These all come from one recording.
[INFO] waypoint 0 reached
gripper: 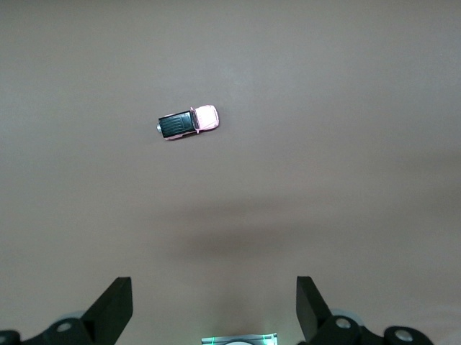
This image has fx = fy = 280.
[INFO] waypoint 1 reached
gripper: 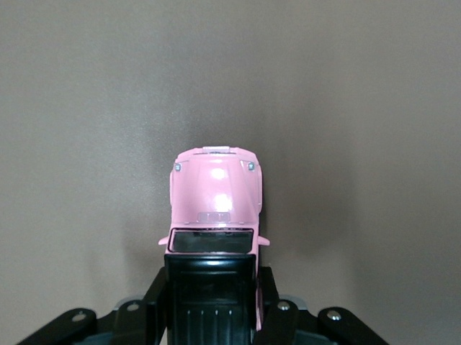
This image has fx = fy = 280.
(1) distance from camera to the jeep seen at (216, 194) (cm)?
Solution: 14.3
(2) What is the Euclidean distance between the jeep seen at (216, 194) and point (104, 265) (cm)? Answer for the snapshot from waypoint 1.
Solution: 8.7
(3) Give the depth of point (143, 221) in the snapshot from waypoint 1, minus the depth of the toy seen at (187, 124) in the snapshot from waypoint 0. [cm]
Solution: -41.7
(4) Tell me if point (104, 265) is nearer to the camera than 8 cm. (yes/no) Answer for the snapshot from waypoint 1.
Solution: no
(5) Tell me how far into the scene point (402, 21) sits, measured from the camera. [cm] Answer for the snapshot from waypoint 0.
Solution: 58.6
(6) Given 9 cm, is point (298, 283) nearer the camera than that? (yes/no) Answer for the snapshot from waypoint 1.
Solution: no
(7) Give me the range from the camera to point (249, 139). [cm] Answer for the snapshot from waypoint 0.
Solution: 63.0
